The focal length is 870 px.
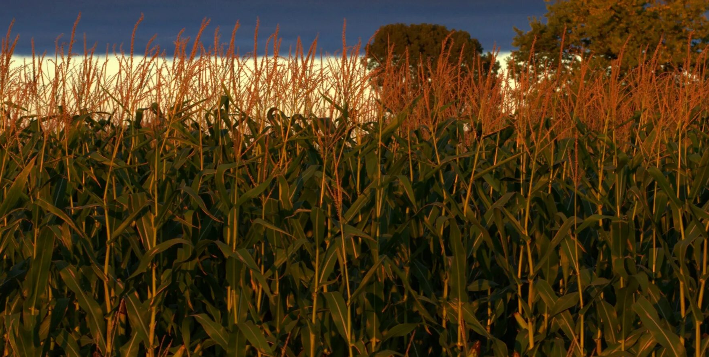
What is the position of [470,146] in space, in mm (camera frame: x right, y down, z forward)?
(723, -199, 5367)

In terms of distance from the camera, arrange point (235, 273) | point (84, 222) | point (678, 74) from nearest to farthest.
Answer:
1. point (235, 273)
2. point (84, 222)
3. point (678, 74)

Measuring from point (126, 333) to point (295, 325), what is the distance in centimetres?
106

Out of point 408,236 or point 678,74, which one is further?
point 678,74

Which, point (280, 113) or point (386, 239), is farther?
point (280, 113)

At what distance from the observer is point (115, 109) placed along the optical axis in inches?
211

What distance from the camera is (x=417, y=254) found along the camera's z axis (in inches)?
154

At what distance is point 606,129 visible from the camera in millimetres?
4610

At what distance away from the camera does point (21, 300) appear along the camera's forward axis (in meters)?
4.17

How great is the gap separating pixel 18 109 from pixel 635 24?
36.5 metres

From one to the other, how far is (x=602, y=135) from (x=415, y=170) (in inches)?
43.0

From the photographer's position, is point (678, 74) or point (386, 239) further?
point (678, 74)

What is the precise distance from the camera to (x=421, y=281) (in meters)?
3.76

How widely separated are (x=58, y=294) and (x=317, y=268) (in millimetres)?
1437

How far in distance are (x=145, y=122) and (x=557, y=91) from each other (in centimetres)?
309

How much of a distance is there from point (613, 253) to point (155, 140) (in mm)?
2266

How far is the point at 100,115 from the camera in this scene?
243 inches

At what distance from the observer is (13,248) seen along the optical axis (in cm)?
426

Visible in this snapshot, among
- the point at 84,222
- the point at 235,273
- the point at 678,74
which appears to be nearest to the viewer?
the point at 235,273

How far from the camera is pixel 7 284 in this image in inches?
164

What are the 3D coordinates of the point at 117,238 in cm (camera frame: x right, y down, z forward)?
(-109, 28, 412)

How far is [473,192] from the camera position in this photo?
14.6ft

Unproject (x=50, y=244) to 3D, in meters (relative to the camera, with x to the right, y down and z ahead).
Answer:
(-1.30, 0.29, 3.88)
